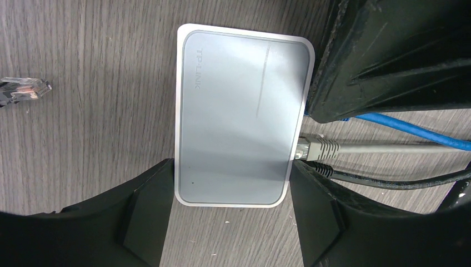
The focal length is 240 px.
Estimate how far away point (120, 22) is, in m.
0.13
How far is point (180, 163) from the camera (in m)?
0.14
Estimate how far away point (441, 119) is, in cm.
17.0
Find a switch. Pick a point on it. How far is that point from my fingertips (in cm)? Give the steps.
Where the fingertips would meet: at (230, 163), depth ≈ 14.9 cm
Switch: at (242, 117), depth ≈ 12.9 cm
Ahead = object depth − fingertip depth = 12.9 − 14.9 = -2.0 cm
Right of the fingertips ≈ 0.7 cm
Down from the fingertips ≈ -2.7 cm
Straight-line distance = √(ahead² + right² + down²) = √((-2.0)² + 0.7² + (-2.7)²) = 3.4 cm
